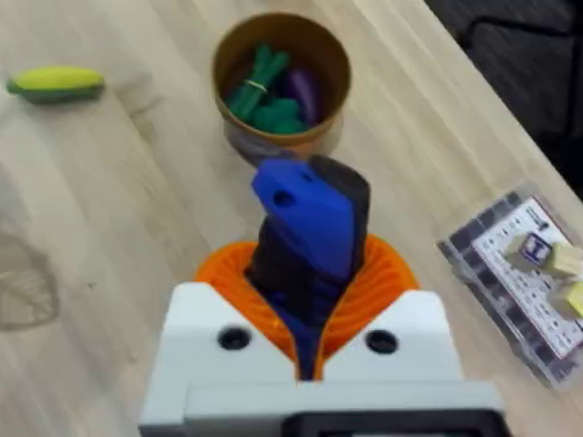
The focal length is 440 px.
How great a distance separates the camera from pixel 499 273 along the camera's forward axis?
20.84 inches

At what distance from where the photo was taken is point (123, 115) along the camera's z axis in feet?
1.72

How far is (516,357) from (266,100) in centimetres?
43.9

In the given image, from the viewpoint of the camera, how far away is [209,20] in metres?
0.58

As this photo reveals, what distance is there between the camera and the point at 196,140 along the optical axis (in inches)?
21.03

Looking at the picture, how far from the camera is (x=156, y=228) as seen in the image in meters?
0.50

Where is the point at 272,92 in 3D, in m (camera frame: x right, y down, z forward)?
(-0.021, -0.142, 0.501)

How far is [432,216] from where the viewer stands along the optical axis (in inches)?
22.52

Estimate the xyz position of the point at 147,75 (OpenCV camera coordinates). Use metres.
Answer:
(-0.177, -0.176, 0.544)

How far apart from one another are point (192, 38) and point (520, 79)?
1.48 metres

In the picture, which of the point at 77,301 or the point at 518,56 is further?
the point at 518,56

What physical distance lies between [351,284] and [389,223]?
16.40 inches

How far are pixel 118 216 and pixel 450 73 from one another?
482 mm

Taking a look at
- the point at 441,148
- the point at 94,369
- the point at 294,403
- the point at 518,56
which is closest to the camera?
the point at 294,403

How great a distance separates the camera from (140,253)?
0.49 metres

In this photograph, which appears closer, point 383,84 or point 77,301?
point 77,301

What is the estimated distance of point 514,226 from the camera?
0.55 m

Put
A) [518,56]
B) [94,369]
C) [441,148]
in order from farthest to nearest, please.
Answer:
[518,56] > [441,148] > [94,369]

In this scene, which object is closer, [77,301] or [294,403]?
[294,403]

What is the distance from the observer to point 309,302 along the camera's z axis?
0.534ft

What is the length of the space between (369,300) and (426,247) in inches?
17.41

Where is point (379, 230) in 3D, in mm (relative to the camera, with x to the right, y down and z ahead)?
(110, 14, 554)

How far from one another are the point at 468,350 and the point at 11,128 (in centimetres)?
59.5
